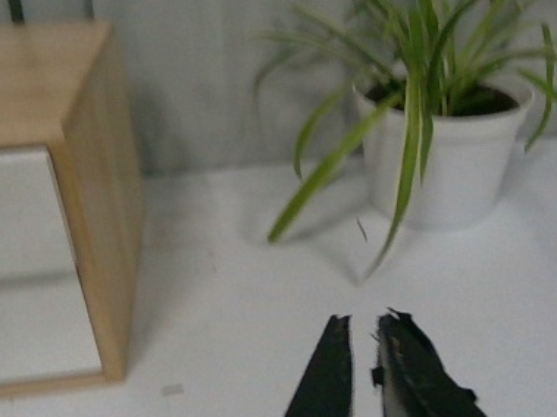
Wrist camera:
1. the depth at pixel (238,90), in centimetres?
approx. 65.7 centimetres
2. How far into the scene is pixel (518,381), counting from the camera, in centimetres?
approx. 43.4 centimetres
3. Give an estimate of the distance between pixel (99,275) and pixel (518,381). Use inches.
approx. 12.3 inches
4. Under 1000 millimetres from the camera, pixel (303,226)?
yes
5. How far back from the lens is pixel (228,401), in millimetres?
approx. 427 millimetres
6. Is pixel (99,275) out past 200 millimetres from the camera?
yes
